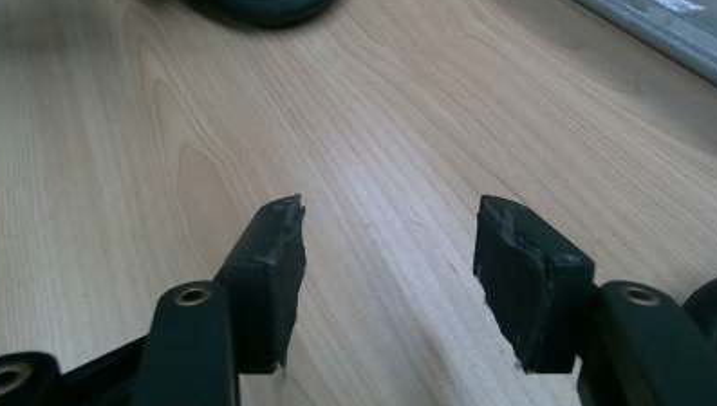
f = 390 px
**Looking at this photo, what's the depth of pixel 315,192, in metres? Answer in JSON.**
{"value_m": 0.189}

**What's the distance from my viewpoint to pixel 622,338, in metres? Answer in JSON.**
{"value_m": 0.059}

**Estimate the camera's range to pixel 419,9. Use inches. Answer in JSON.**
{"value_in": 10.0}

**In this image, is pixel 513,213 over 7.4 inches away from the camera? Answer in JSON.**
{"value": false}

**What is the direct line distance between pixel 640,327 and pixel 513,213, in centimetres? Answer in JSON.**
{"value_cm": 3.5}

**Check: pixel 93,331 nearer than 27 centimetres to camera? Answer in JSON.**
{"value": true}

